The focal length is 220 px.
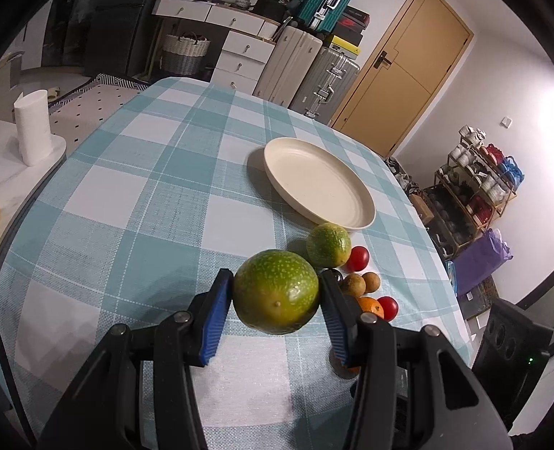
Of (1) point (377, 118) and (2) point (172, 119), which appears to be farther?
(1) point (377, 118)

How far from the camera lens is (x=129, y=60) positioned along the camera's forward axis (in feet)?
3.37

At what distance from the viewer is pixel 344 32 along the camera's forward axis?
3.725 ft

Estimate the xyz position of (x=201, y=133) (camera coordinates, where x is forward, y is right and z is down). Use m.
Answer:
(0.310, -0.117, -0.141)

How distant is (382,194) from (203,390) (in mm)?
489

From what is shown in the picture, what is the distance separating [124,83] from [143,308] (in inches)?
71.55

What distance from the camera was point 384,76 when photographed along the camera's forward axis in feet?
5.38

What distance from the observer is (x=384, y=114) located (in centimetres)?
197.6

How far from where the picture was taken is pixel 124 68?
106.5 centimetres

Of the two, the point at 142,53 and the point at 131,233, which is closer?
the point at 131,233

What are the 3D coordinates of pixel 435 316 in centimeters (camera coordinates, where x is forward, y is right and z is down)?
(27.5, 26.2, 15.5)

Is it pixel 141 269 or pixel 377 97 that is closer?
pixel 141 269

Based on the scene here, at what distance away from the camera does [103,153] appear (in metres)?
0.20

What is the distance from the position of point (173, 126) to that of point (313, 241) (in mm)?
268

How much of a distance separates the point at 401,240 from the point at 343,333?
0.36 meters

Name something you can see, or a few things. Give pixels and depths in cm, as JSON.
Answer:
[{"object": "green citrus", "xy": [276, 292], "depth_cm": 10.1}, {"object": "teal-checked tablecloth", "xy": [144, 193], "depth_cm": 19.9}]

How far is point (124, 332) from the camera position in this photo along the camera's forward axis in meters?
0.07

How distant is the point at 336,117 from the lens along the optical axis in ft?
6.70
